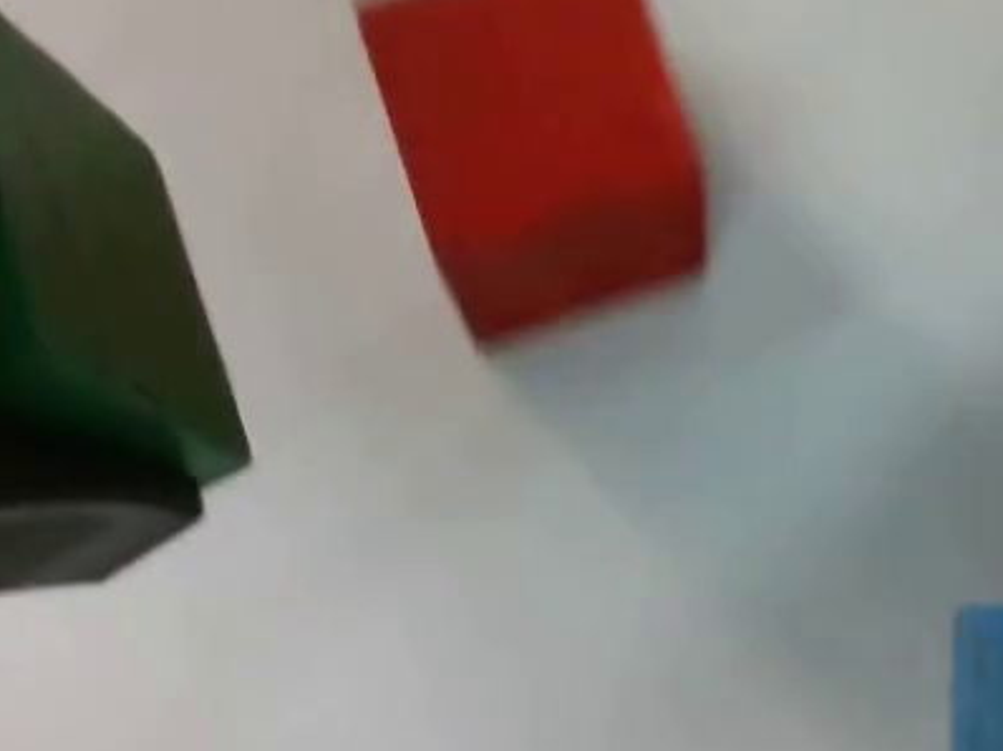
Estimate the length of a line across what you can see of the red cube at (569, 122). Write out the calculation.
Actual size ≈ 5.2 cm
Edge pixels: (408, 177), (673, 88)
Size in pixels = √((673 - 408)² + (177 - 88)²) = 280 px
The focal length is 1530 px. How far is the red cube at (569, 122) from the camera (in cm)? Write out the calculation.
Distance from the camera = focal length × actual size / size in pixels = 1530 × 5.2 / 280 = 28.4 cm
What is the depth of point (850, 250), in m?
0.334
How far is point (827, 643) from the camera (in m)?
0.314
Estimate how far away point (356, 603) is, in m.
0.315
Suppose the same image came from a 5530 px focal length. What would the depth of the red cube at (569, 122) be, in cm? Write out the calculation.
Distance from the camera = focal length × actual size / size in pixels = 5530 × 5.2 / 280 = 102.7 cm
